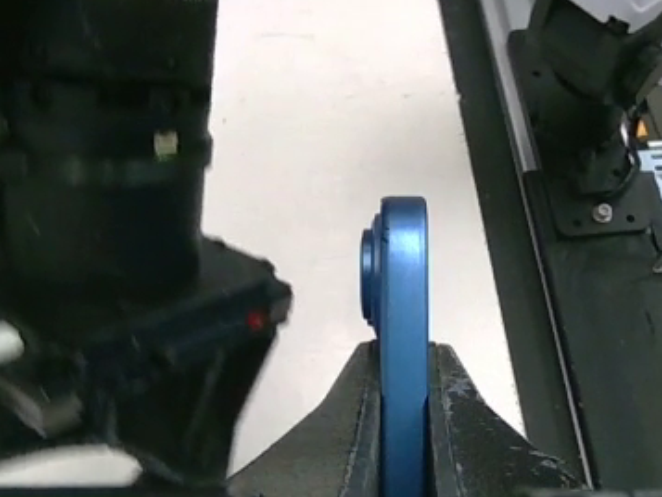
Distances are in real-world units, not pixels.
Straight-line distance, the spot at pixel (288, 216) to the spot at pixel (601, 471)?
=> 270 millimeters
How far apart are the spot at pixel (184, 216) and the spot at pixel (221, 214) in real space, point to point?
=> 341 millimeters
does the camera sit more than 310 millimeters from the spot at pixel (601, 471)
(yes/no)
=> Yes
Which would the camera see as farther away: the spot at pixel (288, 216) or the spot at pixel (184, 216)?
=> The spot at pixel (288, 216)
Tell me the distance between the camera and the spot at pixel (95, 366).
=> 171 millimeters
